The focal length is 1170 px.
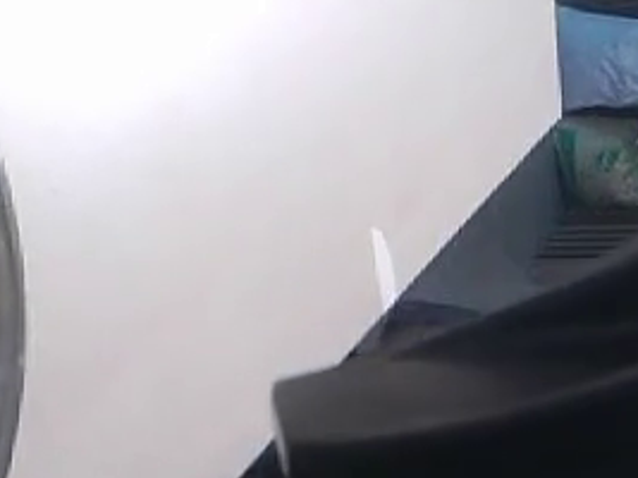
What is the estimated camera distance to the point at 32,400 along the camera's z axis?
1.084 ft

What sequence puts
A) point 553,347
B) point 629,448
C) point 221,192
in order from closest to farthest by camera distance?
point 629,448, point 553,347, point 221,192

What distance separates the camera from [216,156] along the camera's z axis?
42.6cm

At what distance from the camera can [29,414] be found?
329mm

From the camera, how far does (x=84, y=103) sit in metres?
0.36

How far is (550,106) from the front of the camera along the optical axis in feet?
2.88

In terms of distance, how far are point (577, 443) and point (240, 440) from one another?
31.7cm

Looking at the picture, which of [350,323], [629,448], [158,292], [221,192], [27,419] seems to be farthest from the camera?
[350,323]

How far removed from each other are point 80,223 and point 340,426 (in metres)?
0.22

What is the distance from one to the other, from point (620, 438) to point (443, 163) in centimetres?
52.5

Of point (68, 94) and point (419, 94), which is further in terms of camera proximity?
point (419, 94)

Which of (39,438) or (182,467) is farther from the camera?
(182,467)

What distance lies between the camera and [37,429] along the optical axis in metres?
0.33

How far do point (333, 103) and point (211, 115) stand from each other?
0.11 metres

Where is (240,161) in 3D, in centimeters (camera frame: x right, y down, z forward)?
(-3.0, -2.9, 44.3)

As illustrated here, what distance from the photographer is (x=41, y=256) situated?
335mm

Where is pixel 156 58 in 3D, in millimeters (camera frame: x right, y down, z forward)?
(-54, -59, 392)

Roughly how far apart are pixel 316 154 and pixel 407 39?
129 mm

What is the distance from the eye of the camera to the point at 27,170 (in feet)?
1.09

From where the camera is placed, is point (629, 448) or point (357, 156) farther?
point (357, 156)

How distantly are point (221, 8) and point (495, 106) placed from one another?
34.4cm

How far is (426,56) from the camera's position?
0.63 m

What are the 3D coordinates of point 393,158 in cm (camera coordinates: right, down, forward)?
(3.7, -3.9, 58.6)
